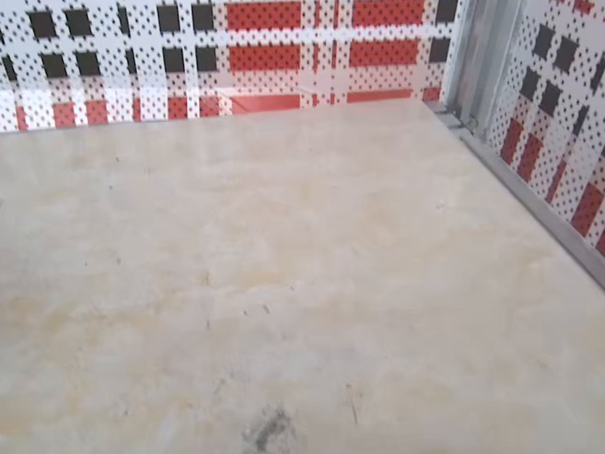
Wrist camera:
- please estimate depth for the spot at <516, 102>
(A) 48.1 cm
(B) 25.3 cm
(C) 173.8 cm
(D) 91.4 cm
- A
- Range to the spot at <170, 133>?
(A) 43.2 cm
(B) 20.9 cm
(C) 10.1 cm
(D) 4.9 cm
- A
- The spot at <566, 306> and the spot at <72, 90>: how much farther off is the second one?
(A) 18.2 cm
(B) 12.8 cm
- A
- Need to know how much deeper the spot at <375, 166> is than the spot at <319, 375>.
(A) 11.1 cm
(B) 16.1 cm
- B
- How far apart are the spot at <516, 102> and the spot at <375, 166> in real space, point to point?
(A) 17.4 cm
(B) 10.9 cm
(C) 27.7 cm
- A
